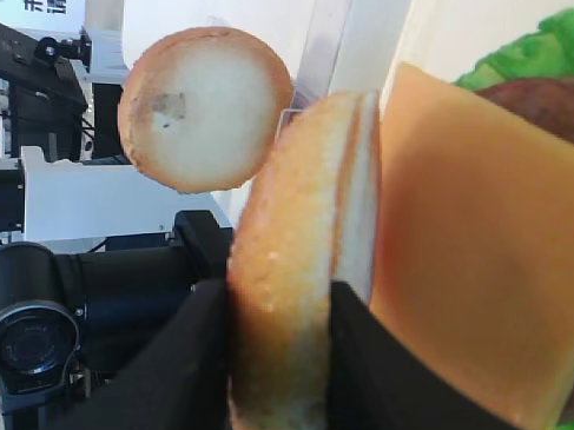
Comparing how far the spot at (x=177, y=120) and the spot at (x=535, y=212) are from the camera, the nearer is the spot at (x=535, y=212).
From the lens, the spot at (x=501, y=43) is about 20.9 cm away.
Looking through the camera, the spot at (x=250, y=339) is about 11.0 cm away.
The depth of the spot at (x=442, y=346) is 16.7 cm.
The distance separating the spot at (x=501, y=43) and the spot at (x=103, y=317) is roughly 33.2 cm.
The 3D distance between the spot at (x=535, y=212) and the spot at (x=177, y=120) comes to 20.0 cm.
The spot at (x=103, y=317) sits 42.4 cm from the camera.
